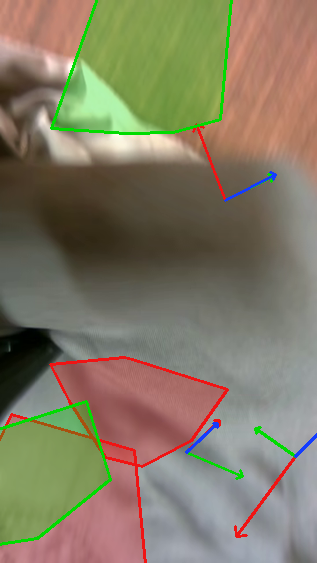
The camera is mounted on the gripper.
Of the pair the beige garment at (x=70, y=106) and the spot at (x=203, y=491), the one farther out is the spot at (x=203, y=491).
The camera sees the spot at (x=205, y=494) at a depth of 179 millimeters.
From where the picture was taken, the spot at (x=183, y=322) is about 168 millimeters away.
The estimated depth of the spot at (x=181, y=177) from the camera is 170 millimeters.
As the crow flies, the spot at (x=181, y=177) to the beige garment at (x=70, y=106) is 71 millimeters.
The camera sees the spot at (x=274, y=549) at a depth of 178 millimeters.
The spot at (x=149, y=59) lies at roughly 167 millimeters from the camera.
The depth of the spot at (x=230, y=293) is 177 millimeters.
